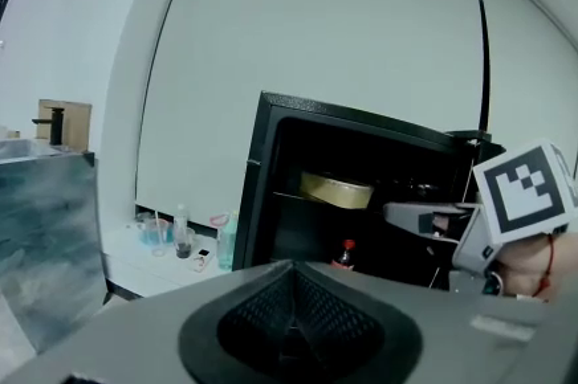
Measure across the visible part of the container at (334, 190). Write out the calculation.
True size ≈ 14.8 cm
Edge pixels: (300, 185), (369, 200)
Apparent size = √((369 − 300)² + (200 − 185)²) = 71 px
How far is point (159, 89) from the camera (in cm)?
82.5
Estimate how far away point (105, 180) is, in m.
0.714
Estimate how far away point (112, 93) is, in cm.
66.1
